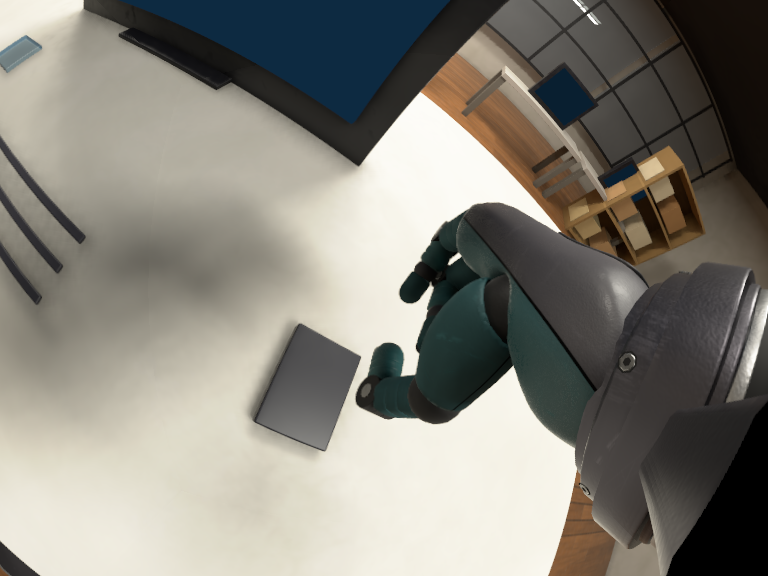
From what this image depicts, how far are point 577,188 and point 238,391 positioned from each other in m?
5.25

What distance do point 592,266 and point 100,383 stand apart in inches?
12.48

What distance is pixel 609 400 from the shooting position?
39mm

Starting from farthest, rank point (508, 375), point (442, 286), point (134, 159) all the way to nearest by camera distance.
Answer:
point (508, 375) → point (134, 159) → point (442, 286)

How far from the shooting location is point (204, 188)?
26.9 cm

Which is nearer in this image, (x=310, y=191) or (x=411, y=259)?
(x=310, y=191)

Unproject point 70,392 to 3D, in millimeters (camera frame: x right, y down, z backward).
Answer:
(-266, 89, -142)

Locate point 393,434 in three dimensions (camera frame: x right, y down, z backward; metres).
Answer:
(0.010, 0.156, -0.294)

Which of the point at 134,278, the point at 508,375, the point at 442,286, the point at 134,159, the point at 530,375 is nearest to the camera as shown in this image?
the point at 530,375

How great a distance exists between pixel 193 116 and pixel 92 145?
0.14 meters

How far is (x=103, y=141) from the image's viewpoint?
208 mm

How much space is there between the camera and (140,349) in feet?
0.64

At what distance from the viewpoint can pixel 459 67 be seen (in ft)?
10.16

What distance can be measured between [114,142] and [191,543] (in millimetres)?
420

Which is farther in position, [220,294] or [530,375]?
[220,294]

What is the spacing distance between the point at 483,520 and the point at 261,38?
68.7cm

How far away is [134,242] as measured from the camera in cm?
21.4

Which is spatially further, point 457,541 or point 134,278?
point 457,541

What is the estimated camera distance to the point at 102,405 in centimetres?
15.8

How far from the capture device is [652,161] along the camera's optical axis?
197.8 cm

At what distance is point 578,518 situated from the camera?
1547 mm

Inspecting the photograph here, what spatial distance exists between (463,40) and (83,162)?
16.75 inches

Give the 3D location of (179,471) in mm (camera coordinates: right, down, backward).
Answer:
(-171, 154, -177)
